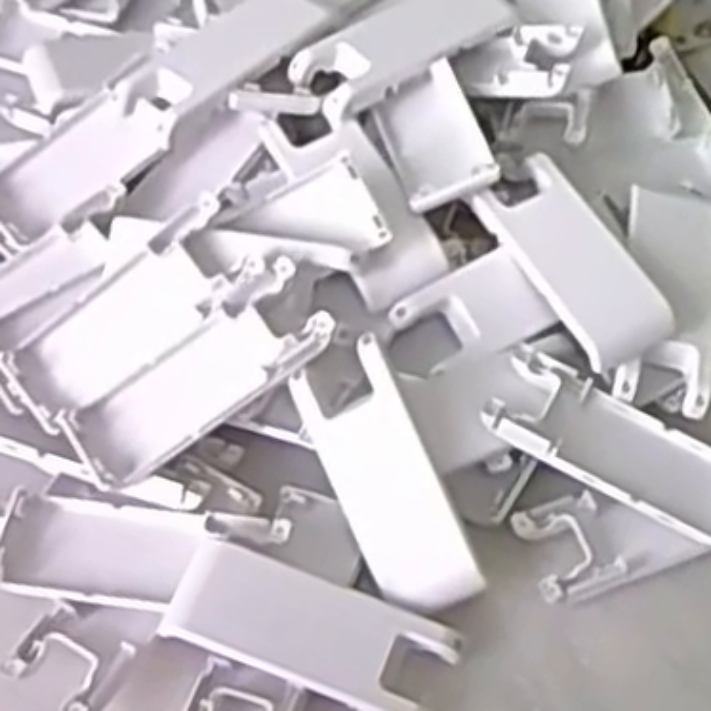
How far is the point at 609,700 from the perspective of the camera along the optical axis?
433 mm

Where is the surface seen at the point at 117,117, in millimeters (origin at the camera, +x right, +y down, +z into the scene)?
(-100, -100, 557)

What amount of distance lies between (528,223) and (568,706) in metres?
0.19

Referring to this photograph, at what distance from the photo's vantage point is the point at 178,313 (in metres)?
0.50

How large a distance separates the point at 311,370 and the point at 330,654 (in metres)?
0.11

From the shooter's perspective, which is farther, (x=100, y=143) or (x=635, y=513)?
(x=100, y=143)

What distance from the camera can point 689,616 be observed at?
17.52 inches

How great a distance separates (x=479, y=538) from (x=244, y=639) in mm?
96

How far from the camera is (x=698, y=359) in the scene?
48.9 centimetres

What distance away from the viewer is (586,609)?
1.489 ft

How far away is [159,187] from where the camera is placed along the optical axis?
22.62 inches

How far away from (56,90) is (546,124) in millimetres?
224

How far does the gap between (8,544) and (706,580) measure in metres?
0.26

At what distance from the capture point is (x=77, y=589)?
47.1 cm

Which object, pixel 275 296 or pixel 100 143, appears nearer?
pixel 275 296

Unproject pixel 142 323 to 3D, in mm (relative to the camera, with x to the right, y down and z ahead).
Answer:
(-81, -12, 500)

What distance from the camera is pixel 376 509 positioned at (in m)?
0.47

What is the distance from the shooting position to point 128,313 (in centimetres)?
50.4

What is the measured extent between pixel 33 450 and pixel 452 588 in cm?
17.1

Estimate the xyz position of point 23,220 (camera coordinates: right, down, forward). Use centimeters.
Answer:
(-14.0, -5.7, 55.9)

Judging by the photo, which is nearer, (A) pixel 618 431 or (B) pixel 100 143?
(A) pixel 618 431
